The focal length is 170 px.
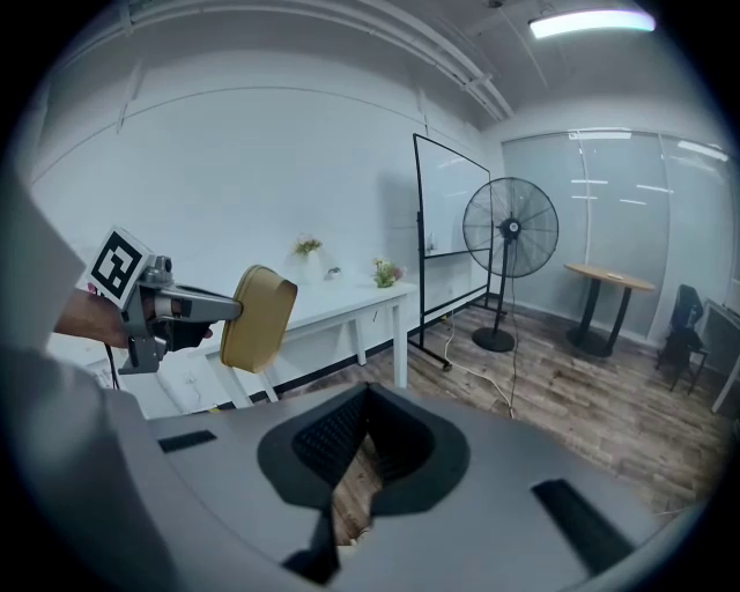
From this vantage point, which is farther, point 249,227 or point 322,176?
point 322,176

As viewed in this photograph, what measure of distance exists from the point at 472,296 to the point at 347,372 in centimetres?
203.2

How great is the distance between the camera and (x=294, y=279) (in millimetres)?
1031

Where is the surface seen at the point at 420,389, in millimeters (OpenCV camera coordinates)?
(319, 635, 1105)

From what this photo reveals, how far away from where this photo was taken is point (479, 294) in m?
2.461

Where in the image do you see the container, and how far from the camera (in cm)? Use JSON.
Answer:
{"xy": [260, 319], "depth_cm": 21.1}

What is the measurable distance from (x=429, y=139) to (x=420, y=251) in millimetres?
884

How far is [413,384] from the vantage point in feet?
3.781

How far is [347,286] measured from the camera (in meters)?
0.892

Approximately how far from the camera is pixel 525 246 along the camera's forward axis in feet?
3.546

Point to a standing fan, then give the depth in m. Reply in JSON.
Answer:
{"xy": [510, 232], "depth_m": 1.126}

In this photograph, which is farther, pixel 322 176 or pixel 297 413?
pixel 322 176

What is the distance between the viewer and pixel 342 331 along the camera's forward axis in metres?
1.312

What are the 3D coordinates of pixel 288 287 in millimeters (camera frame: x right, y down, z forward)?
(-134, -16, 254)

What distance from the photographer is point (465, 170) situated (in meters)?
1.278

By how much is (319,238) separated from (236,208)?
20.92 inches

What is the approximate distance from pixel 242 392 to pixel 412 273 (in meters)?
1.468

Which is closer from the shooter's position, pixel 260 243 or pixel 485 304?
pixel 260 243

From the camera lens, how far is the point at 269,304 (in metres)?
0.217
